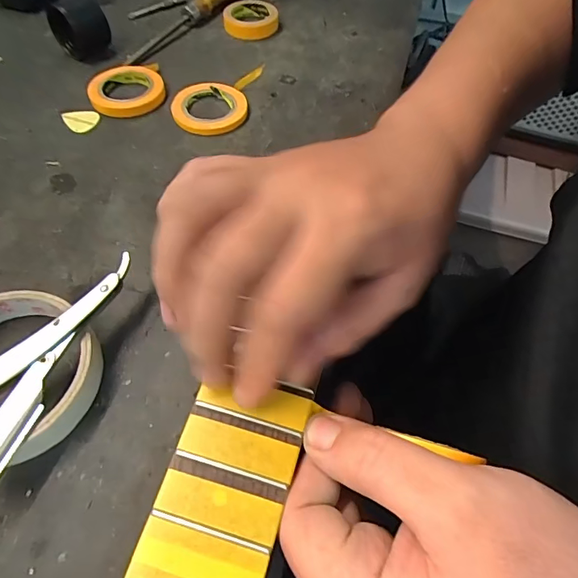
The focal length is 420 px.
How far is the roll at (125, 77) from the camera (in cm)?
34.3
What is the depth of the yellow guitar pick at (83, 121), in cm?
32.9
